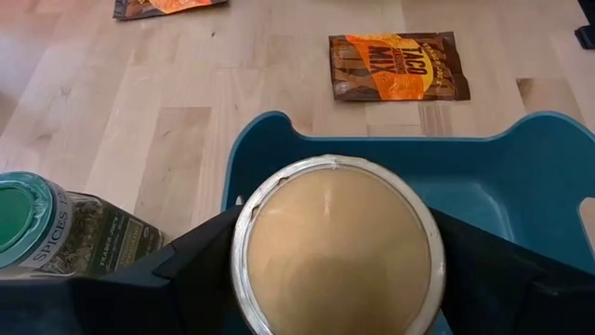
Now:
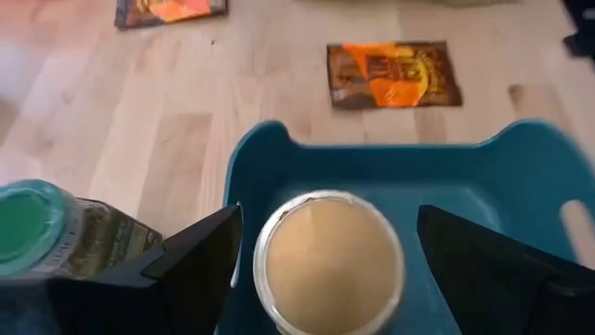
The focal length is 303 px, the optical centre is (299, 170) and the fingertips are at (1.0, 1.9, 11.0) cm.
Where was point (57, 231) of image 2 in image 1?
[45, 225]
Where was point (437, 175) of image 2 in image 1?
[444, 170]
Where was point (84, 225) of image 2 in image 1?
[74, 219]
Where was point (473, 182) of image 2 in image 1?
[483, 178]
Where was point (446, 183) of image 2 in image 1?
[454, 179]
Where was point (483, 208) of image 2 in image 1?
[492, 206]
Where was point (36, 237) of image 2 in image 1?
[23, 231]
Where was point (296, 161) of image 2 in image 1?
[298, 154]
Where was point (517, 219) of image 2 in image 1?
[528, 217]
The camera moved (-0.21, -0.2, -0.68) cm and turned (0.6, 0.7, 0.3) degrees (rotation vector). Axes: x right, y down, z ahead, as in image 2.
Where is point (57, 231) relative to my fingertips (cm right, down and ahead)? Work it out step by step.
Match in image 1: (45, 225)
Lens distortion: small
With the camera's turn undone = (45, 225) rotated by (-0.6, -0.7, -0.3) degrees = (38, 230)
Parallax in x = 38 - 57 = -19 px
Pixels from centre = 38 - 299 = -261 px
Depth = (focal length * move right - pixels from centre * move ahead) / parallax = (303 * (-0.21) - (-261) * (-0.68)) / (-19) = (-63.63 - 177.48) / (-19) = -241.11 / (-19) = 12.7 cm
Right of the camera ≈ -10.3 cm
Down from the camera ≈ 2.6 cm
From the fingertips = (right, down, depth) - fingertips = (-10.3, 2.6, 12.7) - (1.0, 1.9, 11.0) = (-11.3, 0.7, 1.7) cm
Is that point where the fingertips would close? no
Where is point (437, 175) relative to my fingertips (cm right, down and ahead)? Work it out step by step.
Match in image 1: (444, 170)
Lens distortion: small
With the camera's turn undone = (444, 170) rotated by (-0.6, -0.7, -0.3) degrees = (439, 172)
Parallax in y = 172 - 175 = -3 px, too small to triangulate
Depth by eye ≈ 23.0 cm
Right of the camera = (x - centre x) * depth / focal length = (437 - 299) * 23.0 / 303 = 10.5 cm
Down from the camera = (y - centre y) * depth / focal length = (175 - 170) * 23.0 / 303 = 0.4 cm
From the fingertips = (right, down, depth) - fingertips = (10.5, 0.4, 23.0) - (1.0, 1.9, 11.0) = (9.5, -1.5, 12.0) cm
Is that point where the fingertips would close? no
